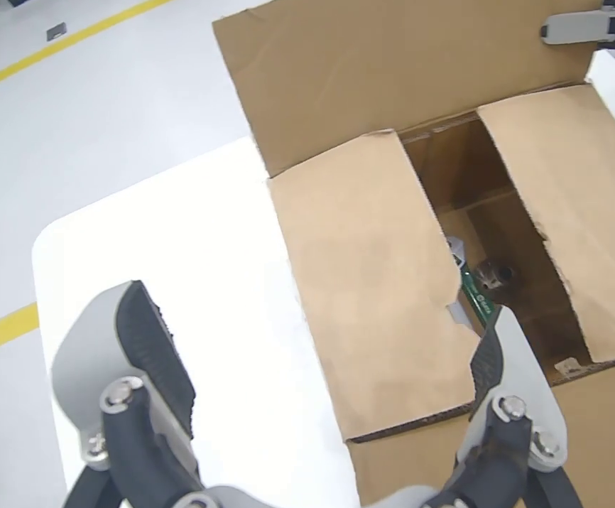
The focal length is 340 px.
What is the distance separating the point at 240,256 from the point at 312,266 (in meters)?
0.220

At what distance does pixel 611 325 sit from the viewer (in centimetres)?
22.7

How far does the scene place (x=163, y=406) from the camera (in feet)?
0.271

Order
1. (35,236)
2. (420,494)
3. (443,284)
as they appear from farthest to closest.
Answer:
(35,236)
(443,284)
(420,494)

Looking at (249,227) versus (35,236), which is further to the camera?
(35,236)

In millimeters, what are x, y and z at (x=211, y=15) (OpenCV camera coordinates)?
(-469, -1169, 1773)

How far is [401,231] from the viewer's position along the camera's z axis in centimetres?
28.3

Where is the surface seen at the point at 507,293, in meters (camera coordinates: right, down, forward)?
(0.244, 0.046, 0.397)

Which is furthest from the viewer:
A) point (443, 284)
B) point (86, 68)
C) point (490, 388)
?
point (86, 68)

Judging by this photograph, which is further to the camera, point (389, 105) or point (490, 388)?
point (389, 105)

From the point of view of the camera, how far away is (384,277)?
10.68 inches

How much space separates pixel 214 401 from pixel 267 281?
0.542 feet

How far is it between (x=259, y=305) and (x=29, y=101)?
1.975 meters

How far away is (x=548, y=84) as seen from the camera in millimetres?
308

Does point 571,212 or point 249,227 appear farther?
point 249,227

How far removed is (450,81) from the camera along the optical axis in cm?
29.7

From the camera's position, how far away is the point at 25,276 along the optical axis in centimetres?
128.7

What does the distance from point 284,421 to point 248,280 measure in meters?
0.188

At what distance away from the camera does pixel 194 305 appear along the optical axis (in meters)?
0.459

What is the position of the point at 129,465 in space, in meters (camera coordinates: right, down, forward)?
(-0.036, 0.043, 0.064)

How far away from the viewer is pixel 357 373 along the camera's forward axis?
0.248 meters

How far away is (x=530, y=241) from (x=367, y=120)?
24.5 centimetres

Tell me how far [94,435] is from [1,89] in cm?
245.0
